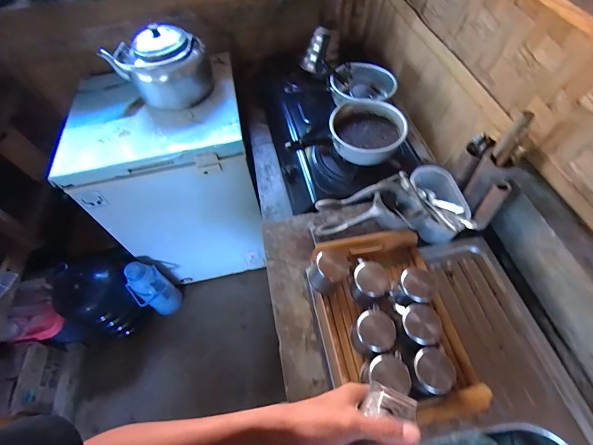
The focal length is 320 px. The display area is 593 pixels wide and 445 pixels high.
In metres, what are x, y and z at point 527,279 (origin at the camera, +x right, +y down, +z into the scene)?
(0.476, 0.118, 0.659)

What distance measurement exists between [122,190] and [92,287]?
0.545 meters

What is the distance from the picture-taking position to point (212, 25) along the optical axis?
3.937 feet

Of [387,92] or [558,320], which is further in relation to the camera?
[387,92]

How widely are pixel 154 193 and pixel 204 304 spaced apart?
25.61 inches

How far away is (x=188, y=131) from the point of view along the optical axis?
3.521ft

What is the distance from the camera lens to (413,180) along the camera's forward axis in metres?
0.738

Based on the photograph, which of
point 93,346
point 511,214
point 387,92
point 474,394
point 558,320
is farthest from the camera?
point 93,346

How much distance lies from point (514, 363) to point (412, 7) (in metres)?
1.029

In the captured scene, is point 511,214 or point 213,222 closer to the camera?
point 511,214

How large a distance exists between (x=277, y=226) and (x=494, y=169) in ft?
1.526

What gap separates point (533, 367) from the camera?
1.850ft

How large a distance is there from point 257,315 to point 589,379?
115.5 centimetres

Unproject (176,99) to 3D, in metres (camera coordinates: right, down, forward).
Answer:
(-0.385, -0.394, 1.017)

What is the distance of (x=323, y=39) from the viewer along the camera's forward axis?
3.244 feet

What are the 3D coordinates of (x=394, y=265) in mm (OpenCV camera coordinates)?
(205, 90, 669)

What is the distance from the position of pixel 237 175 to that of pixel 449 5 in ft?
2.557

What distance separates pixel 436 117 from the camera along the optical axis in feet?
3.120

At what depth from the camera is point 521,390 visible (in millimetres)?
560

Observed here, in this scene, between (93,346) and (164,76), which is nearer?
(164,76)

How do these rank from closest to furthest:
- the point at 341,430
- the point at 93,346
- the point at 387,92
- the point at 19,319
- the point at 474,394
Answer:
the point at 341,430 → the point at 474,394 → the point at 387,92 → the point at 19,319 → the point at 93,346

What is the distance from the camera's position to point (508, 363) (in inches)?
22.53

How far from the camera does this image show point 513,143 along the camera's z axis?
1.849 feet
